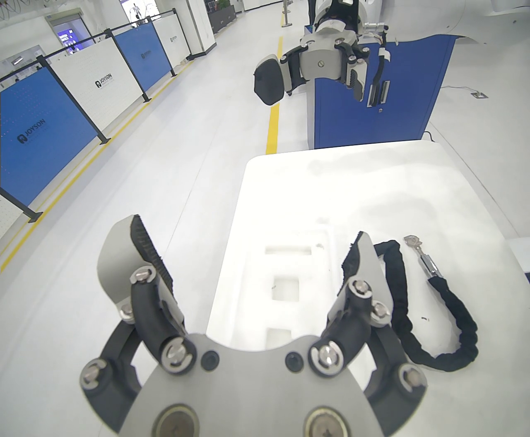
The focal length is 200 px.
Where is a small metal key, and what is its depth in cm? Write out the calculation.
Position in the image: (425, 261)
Edges: (409, 235), (436, 276)
Size in the image = √((436 - 409)² + (276 - 235)²) = 49 px
Actual size ≈ 9.4 cm
Depth = focal length × actual size / size in the image = 200 × 9.4 / 49 = 38.4 cm
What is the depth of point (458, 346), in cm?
27.9
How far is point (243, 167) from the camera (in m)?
1.678
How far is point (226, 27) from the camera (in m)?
5.760
